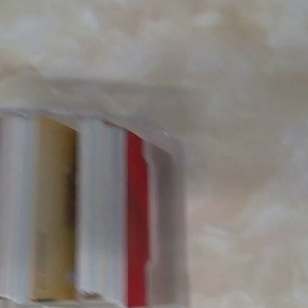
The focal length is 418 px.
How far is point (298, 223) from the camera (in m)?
0.25
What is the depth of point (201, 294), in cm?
24.1
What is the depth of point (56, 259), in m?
0.19
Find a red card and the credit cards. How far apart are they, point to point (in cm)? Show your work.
Red card: pixel (136, 216), depth ≈ 20.0 cm
Credit cards: pixel (53, 206), depth ≈ 19.4 cm
Offset across the image ≈ 3.9 cm
Depth offset = 20.0 - 19.4 = 0.6 cm
Distance = sqrt(offset across the image^2 + depth offset^2) = sqrt(3.9^2 + 0.6^2) = 3.9 cm
